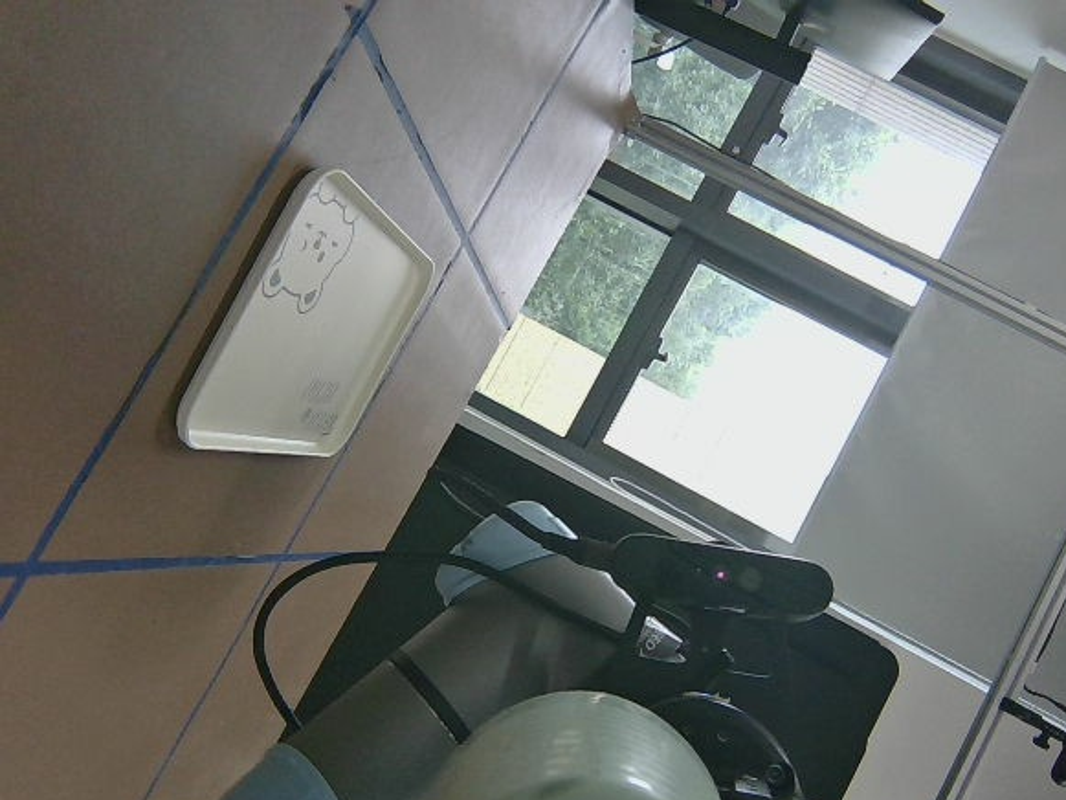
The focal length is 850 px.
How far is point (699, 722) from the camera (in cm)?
41.2
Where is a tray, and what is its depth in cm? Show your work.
Position in the image: (307, 340)
Edge pixels: (250, 450), (379, 207)
Size in the image = sqrt((379 - 250)**2 + (450 - 207)**2) = 275 px
Physical size ~ 22.6 cm
Depth = focal length * physical size / size in the image = 850 * 22.6 / 275 = 69.9 cm
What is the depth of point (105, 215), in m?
0.430
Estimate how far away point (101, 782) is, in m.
0.758
